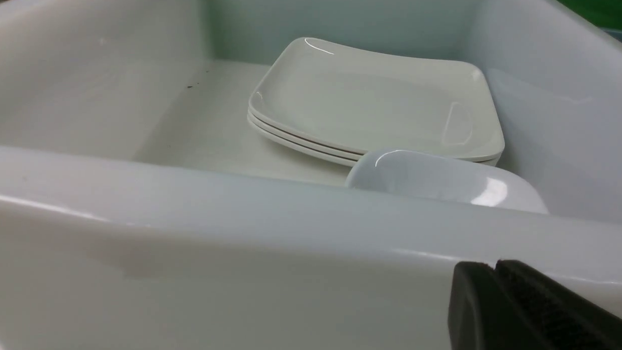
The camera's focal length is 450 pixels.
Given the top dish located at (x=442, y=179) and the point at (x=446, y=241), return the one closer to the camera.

point at (x=446, y=241)

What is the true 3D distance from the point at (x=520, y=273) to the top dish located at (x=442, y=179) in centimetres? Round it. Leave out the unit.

22

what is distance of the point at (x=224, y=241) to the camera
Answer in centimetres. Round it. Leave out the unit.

13

